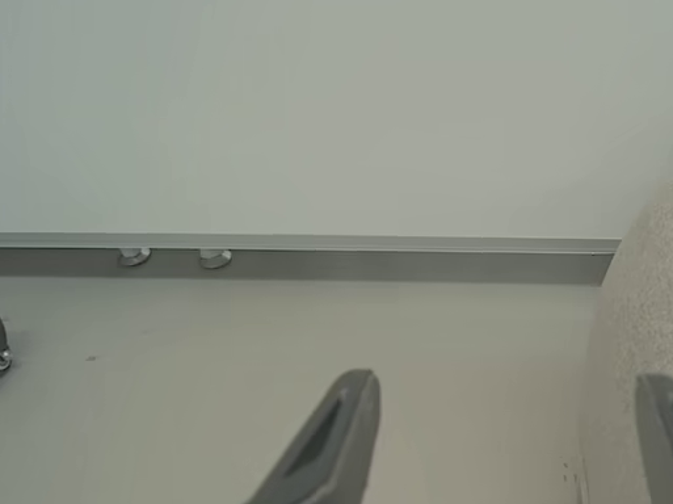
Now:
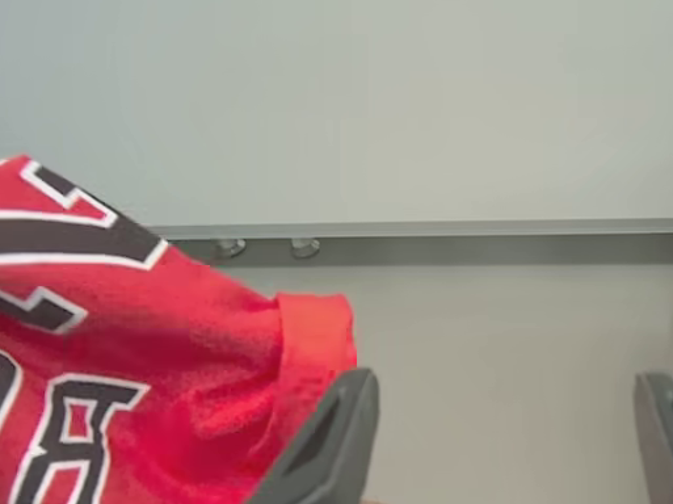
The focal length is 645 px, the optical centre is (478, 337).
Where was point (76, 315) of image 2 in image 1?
moved
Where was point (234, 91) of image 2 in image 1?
[126, 89]
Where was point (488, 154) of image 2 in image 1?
[406, 167]
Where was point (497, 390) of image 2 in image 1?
[411, 419]
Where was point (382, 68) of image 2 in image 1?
[289, 72]
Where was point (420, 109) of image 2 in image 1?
[332, 117]
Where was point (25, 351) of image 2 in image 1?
moved
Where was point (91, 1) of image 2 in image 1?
out of view
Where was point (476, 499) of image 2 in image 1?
out of view
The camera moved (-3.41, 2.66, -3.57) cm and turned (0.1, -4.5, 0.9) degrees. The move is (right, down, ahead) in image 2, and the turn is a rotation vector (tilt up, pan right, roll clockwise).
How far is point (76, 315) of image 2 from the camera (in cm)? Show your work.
Same point in image 1: it moved, so can't triangulate
Depth by eye ≈ 18.3 cm
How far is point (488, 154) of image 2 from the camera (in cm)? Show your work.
Same point in image 1: (406, 167)
Lens distortion: small
Corrected for the turn = (406, 167) rotated by (-0.1, 4.5, -0.9) degrees = (454, 170)
Disparity in x = 454 - 488 = -34 px
Pixels from centre = 454 - 478 = -24 px
Depth = (focal length × move right - pixels from centre × move ahead) / disparity = (645 × (-3.41) - (-24) × (-3.57)) / (-34) = (-2199.45 - 85.68) / (-34) = -2285.13 / (-34) = 67.2 cm
